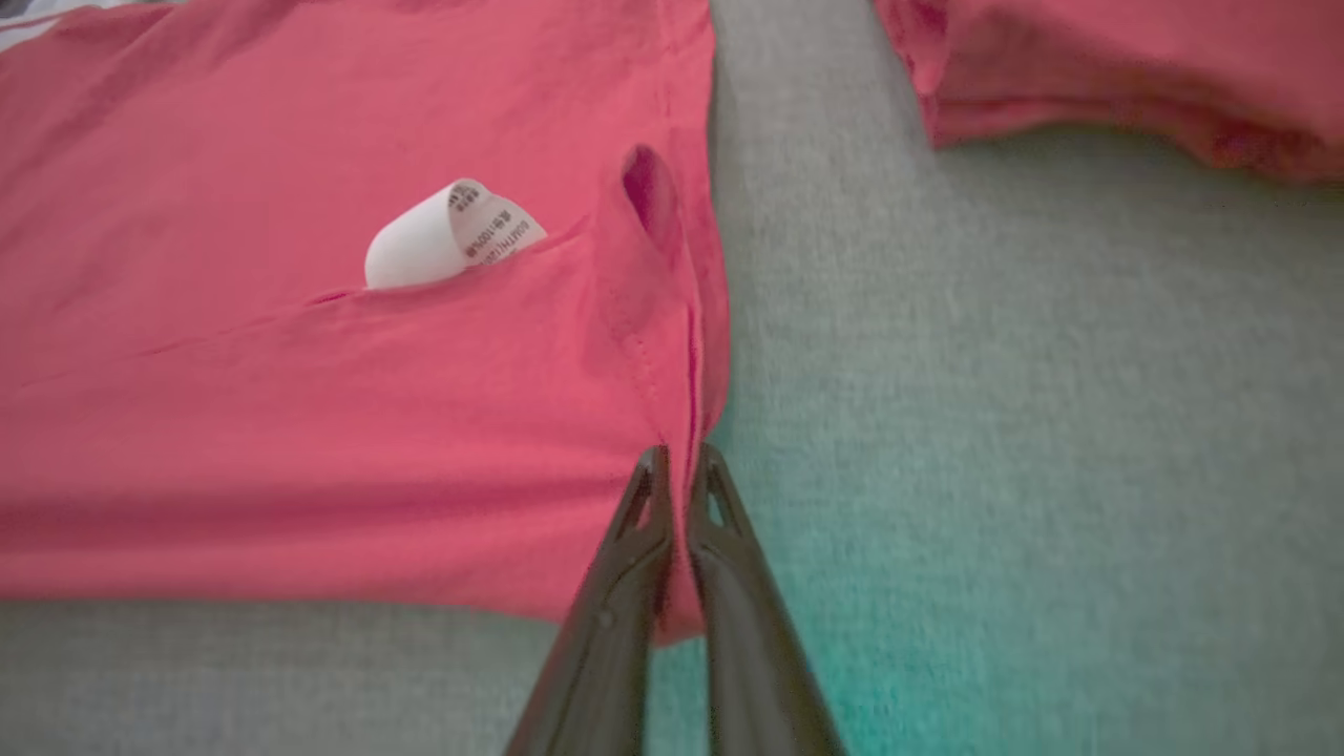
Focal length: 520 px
What size is the curled white label along its longest edge? Report lengths in centimetres. Answer: 3.9
Camera distance of the curled white label? Report lengths in centimetres. Answer: 11.7
